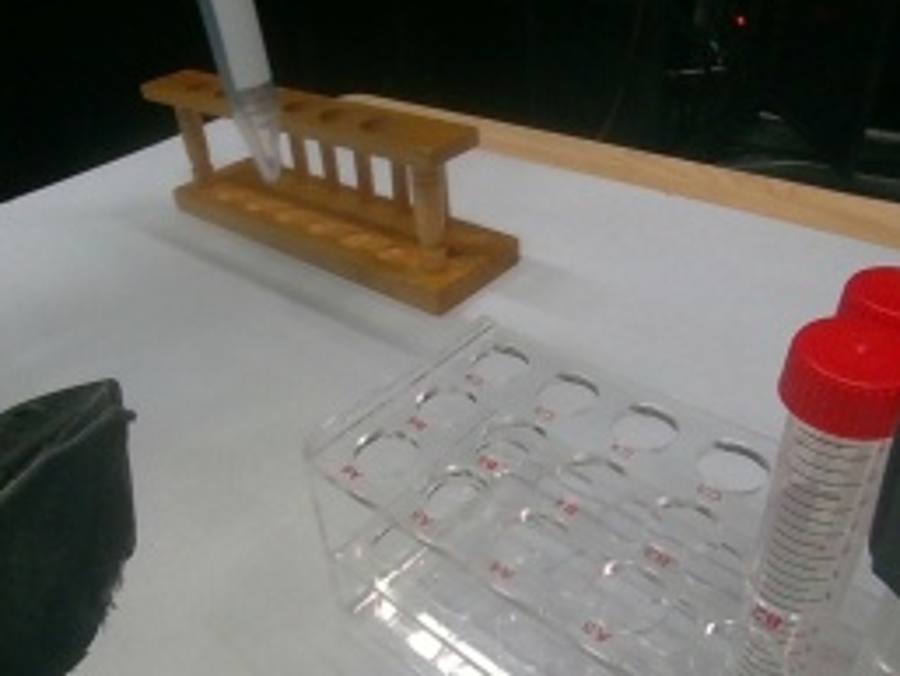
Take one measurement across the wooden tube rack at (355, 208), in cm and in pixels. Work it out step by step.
Physical size: about 8.9 cm
Opposite edges: (310, 261), (344, 103)
Apparent size = sqrt((344 - 310)^2 + (261 - 103)^2) = 162 px
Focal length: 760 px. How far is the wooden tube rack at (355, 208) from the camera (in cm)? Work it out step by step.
Depth = focal length * physical size / apparent size = 760 * 8.9 / 162 = 41.8 cm
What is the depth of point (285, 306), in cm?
40.1
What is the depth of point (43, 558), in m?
0.070
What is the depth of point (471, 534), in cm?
17.5
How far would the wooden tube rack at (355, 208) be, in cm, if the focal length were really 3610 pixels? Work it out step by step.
Depth = focal length * physical size / apparent size = 3610 * 8.9 / 162 = 198.3 cm
